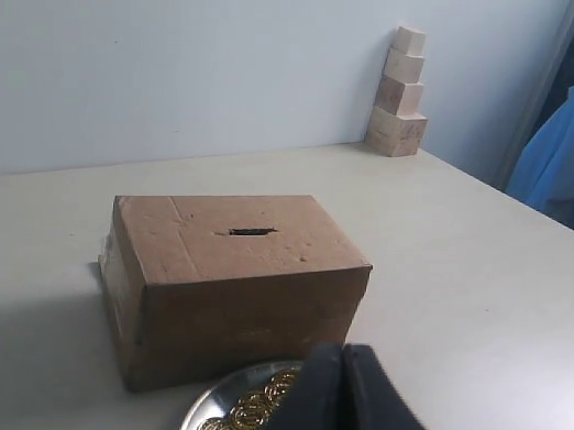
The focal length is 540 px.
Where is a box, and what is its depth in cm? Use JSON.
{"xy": [234, 280], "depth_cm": 40.7}
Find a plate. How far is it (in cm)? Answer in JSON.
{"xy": [191, 422], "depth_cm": 39.8}
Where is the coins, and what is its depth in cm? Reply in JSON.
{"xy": [242, 418], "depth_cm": 41.4}
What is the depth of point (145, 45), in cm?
68.7
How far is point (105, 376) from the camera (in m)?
0.429
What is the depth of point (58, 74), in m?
0.635
